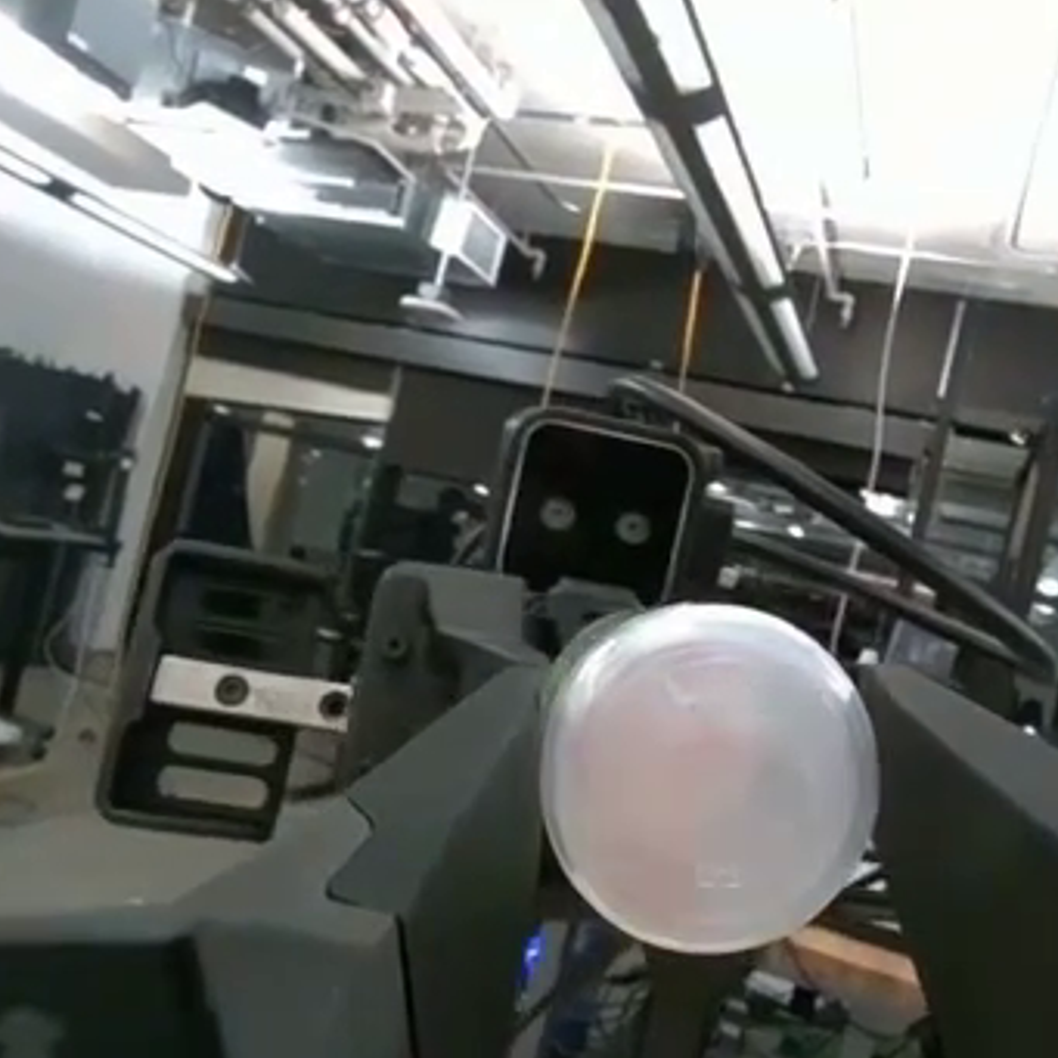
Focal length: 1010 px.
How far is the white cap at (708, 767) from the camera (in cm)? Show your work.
Actual span ≈ 3.3 cm
Edge pixels: (708, 606), (708, 950)
Span in pixels = 950 - 606 = 344 px
Depth = focal length × actual span / span in pixels = 1010 × 3.3 / 344 = 9.7 cm
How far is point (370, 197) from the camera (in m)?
4.502
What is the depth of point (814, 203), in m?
4.031
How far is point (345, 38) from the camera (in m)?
3.555
